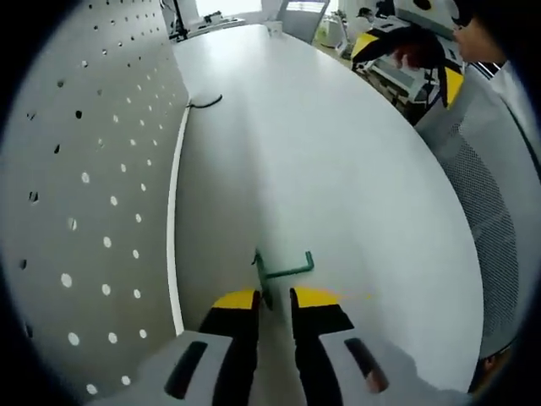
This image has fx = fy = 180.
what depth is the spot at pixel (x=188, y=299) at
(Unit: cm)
12.0cm.
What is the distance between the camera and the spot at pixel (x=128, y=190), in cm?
9.1cm.
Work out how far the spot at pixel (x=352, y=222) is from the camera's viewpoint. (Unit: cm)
14.5cm.
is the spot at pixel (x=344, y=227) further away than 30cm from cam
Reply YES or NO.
NO.
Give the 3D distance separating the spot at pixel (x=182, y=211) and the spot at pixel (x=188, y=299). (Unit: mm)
81mm.
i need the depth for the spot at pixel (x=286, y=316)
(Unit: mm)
114mm.
